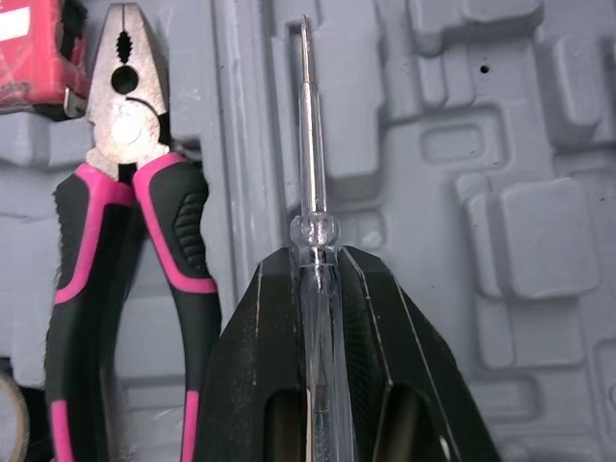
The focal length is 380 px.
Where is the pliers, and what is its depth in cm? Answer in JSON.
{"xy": [127, 113], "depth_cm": 12.0}
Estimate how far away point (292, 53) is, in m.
0.12
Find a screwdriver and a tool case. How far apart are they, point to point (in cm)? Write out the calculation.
Screwdriver: at (313, 225), depth ~ 10.3 cm
Tool case: at (469, 110), depth ~ 11.2 cm
Gap in the image plane ~ 5.9 cm
Depth gap = 11.2 - 10.3 = 0.9 cm
Distance = sqrt(gap in the image plane**2 + depth gap**2) = sqrt(5.9**2 + 0.9**2) = 6.0 cm
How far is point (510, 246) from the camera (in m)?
0.10
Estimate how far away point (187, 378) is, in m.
0.11
